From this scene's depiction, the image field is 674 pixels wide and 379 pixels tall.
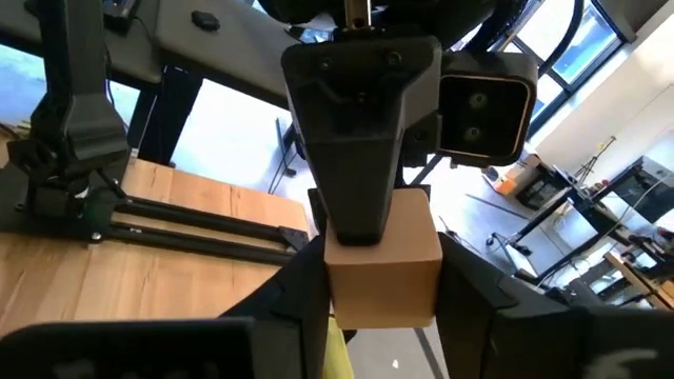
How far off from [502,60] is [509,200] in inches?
202.98

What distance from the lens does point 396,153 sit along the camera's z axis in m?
0.11

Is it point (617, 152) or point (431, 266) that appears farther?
point (617, 152)

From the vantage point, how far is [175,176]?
24.25 inches

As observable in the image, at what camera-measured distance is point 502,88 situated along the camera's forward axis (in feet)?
0.56

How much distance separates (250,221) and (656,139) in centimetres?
498.8

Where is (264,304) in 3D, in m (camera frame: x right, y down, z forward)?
(-0.015, 0.021, 0.064)

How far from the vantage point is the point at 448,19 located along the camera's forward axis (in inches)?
6.48

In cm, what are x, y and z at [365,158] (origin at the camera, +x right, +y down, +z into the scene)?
(0.7, -1.0, 10.8)

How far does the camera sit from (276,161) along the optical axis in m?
2.47

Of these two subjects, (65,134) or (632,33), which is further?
(632,33)

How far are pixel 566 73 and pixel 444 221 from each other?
2.51m

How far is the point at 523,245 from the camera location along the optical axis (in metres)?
3.52

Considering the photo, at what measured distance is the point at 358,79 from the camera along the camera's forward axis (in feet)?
0.45

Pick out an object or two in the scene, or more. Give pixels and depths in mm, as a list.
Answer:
- table (95, 268): 428 mm

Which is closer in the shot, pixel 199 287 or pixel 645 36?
pixel 199 287

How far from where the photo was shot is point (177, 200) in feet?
1.89

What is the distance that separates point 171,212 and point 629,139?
16.980ft
